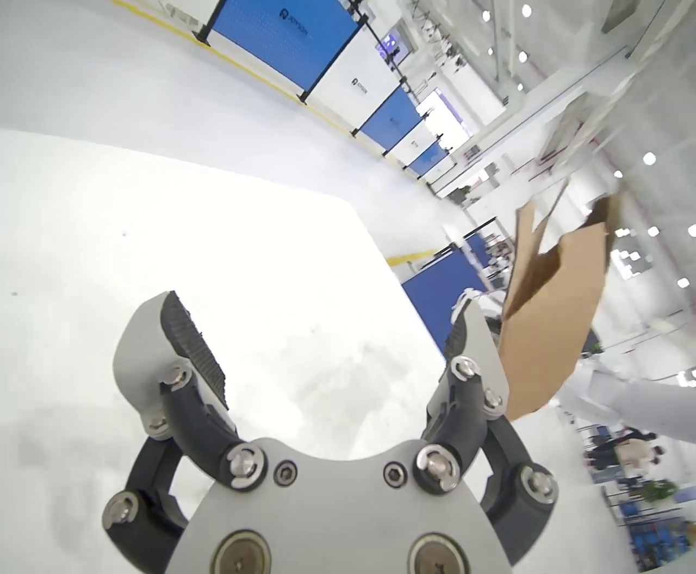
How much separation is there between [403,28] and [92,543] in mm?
6746

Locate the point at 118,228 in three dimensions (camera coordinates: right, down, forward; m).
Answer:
(-0.235, -0.071, 0.266)

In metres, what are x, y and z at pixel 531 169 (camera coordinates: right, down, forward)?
(4.565, -2.943, 5.912)

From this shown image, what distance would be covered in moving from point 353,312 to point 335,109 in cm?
448.3

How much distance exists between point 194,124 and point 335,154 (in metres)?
2.013

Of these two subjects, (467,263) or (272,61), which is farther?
(272,61)

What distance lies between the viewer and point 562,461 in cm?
324.8

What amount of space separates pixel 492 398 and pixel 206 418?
0.288 ft

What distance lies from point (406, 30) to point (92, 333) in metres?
6.667

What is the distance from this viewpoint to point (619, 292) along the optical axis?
15.662 feet

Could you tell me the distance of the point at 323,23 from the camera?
290.5cm

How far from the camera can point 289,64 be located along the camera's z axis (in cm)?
317.2

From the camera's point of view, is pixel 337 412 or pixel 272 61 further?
pixel 272 61

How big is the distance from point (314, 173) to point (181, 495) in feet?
9.068

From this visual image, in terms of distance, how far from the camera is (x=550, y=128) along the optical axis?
5.593m

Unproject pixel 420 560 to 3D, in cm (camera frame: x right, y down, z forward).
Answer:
(1.6, 5.1, 4.6)

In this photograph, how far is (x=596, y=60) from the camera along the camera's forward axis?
3.541 m

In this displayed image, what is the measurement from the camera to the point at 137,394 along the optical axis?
0.079 metres

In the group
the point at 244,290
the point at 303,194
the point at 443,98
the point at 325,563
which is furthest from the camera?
the point at 443,98

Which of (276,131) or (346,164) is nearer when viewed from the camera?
(276,131)

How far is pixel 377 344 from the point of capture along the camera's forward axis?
0.521m

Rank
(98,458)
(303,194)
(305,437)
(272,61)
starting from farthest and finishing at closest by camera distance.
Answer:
(272,61) > (303,194) > (305,437) > (98,458)

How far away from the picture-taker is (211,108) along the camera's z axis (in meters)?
1.940
